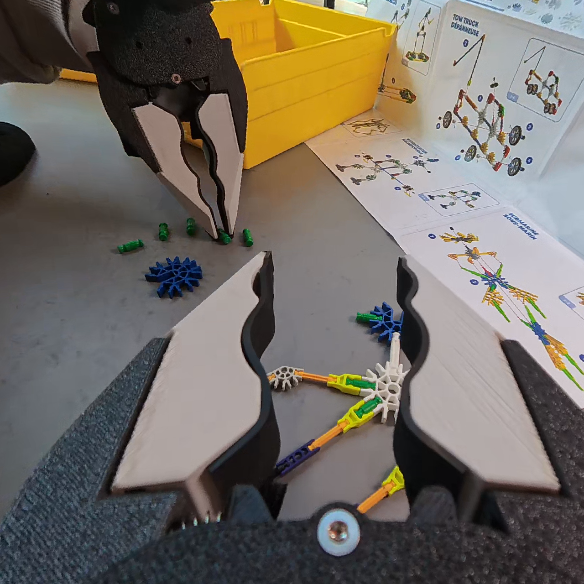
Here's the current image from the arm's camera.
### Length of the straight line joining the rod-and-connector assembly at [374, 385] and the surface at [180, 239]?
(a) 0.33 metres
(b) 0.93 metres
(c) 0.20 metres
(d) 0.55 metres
(c) 0.20 metres

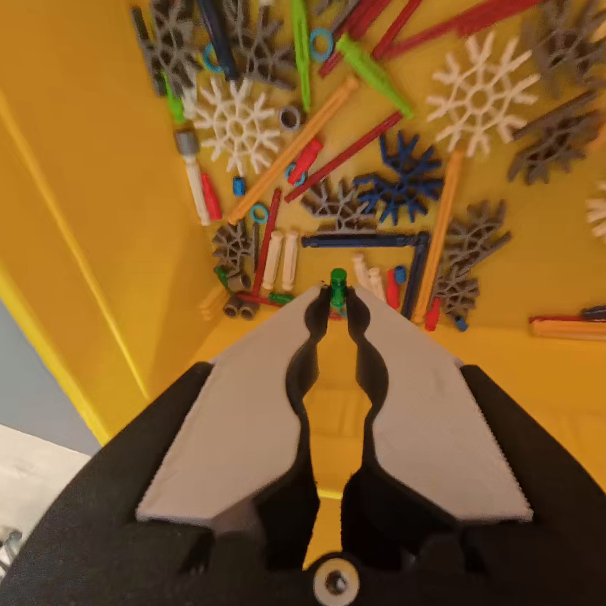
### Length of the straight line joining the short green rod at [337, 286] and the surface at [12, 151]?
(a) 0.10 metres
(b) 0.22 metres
(a) 0.10 metres

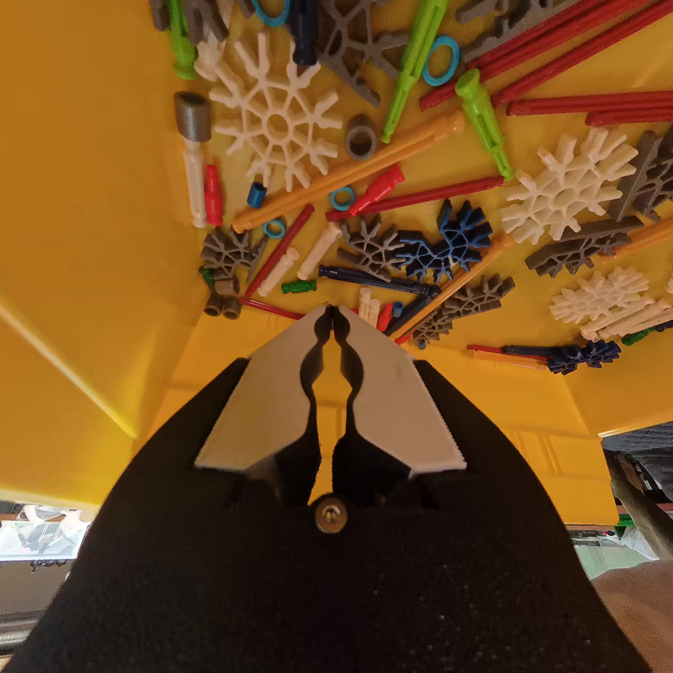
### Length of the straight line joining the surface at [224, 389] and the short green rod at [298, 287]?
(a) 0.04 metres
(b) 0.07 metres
(b) 0.07 metres

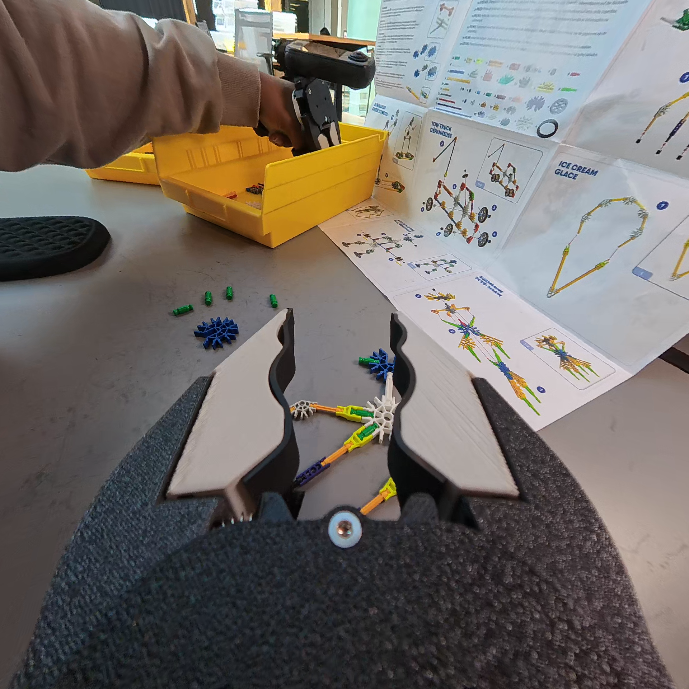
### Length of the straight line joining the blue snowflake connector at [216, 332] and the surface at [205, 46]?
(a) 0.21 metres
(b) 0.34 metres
(b) 0.34 metres

